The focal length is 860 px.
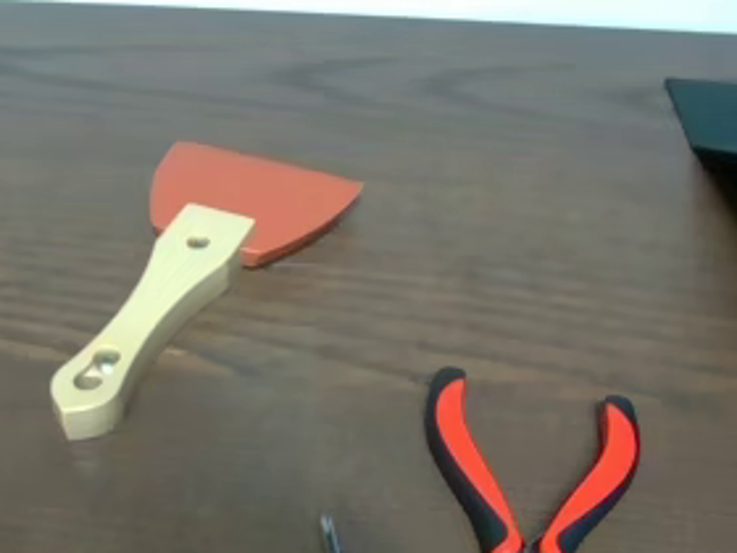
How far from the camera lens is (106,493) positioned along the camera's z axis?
0.274 m

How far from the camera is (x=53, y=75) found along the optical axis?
50.7 cm

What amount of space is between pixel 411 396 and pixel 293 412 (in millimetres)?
45

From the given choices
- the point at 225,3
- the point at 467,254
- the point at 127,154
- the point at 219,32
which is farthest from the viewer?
the point at 225,3

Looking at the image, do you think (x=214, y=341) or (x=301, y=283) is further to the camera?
(x=301, y=283)

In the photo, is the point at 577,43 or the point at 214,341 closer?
the point at 214,341

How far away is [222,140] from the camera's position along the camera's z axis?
45.8cm

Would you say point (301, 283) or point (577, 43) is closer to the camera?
point (301, 283)

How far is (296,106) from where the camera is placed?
0.492 meters

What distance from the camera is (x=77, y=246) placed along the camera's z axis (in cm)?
37.6

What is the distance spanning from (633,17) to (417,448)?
416 mm

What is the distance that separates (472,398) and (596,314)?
0.078 m

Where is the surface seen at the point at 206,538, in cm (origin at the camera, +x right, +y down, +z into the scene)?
(-5.2, 8.4, 26.6)

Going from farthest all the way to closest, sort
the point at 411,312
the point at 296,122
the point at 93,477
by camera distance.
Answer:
the point at 296,122 > the point at 411,312 > the point at 93,477

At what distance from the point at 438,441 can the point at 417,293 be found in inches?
3.43

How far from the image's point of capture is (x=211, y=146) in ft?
1.484

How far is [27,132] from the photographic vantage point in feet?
1.482

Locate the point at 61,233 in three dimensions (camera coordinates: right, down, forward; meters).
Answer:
(-0.143, -0.020, 0.384)

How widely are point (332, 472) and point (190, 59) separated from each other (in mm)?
332

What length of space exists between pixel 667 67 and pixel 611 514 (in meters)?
0.360

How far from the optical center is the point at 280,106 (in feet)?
1.611

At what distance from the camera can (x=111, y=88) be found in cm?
49.6

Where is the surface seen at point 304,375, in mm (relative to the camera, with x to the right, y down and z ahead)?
(-25, 38, 326)
